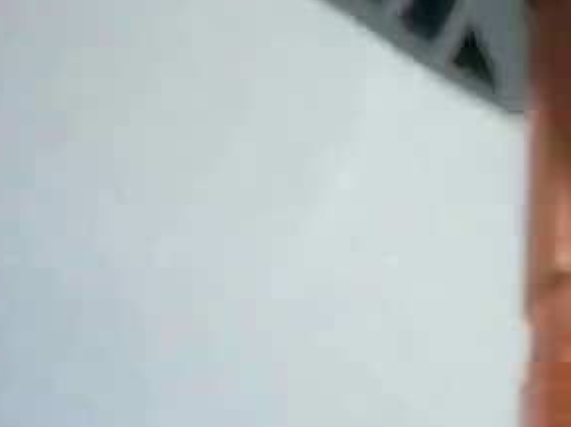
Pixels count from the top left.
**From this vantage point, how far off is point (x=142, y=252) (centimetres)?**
Roughly 17.0cm.

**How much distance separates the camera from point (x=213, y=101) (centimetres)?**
15.8cm or so.

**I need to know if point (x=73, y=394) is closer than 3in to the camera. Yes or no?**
no

